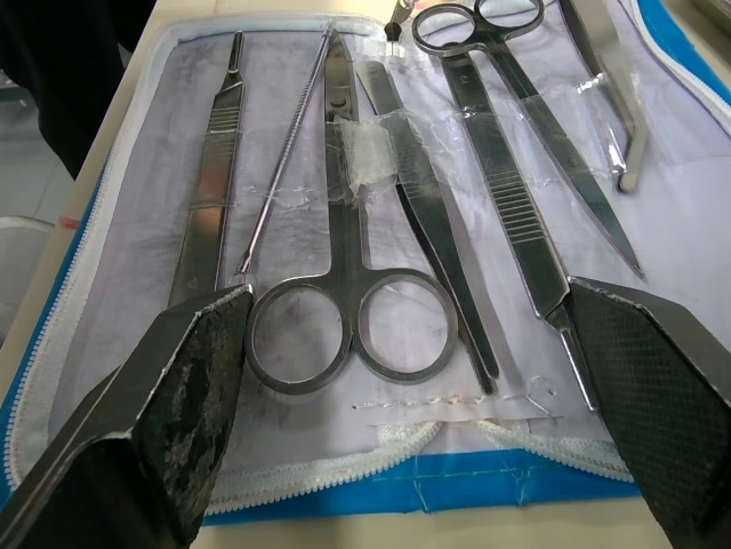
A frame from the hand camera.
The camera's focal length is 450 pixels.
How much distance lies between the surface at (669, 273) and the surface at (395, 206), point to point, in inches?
The segment joining the surface at (669, 273) and the surface at (395, 206) has a length of 2.6 in.
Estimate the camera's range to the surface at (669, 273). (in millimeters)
Looking through the camera, the surface at (669, 273) is about 102 mm away.
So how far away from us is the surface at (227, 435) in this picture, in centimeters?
The estimated depth of the surface at (227, 435) from the camera is 8.4 cm.
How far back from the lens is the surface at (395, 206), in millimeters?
From the viewpoint of this photo, the surface at (395, 206) is 117 mm away.
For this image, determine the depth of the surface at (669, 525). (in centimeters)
The camera sees the surface at (669, 525) at a depth of 6.6 cm.
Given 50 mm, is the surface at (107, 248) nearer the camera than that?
No.
